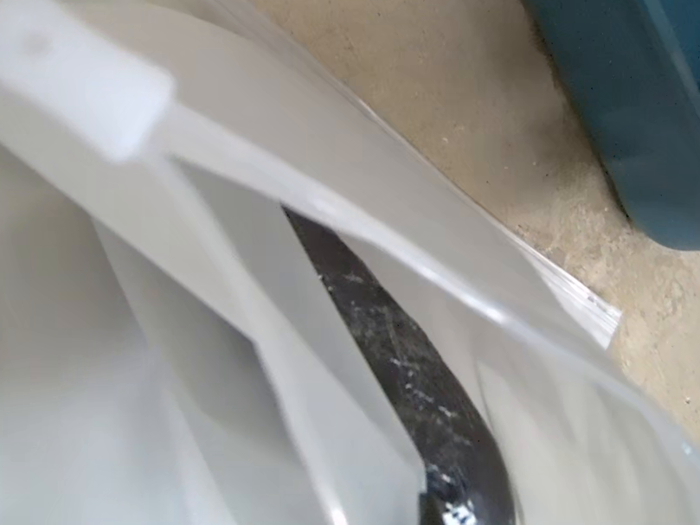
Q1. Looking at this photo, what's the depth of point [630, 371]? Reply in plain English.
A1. Depth: 28.5 cm.

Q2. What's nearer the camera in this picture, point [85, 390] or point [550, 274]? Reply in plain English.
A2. Point [85, 390], by the look of it.

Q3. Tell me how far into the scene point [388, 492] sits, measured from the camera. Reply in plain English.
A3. I'd estimate 9.3 cm.

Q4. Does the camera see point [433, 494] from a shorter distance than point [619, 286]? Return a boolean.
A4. true

